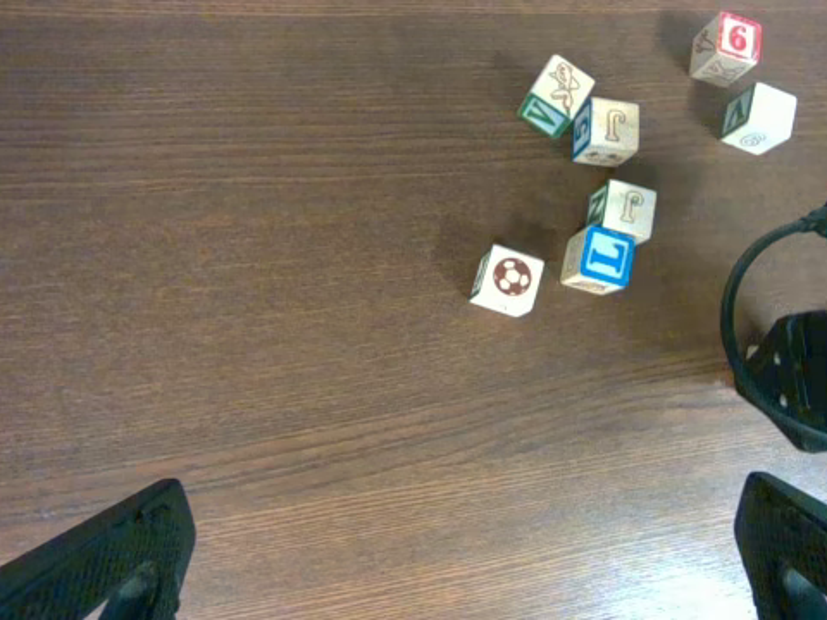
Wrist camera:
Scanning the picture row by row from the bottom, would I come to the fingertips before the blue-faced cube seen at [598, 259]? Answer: yes
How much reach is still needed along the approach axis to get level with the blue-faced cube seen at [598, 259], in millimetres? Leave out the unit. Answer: 227
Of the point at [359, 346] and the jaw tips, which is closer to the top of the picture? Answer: the point at [359, 346]
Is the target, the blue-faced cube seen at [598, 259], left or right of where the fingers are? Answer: right
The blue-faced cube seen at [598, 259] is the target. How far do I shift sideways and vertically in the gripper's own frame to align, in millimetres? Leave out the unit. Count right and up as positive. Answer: (74, -41)
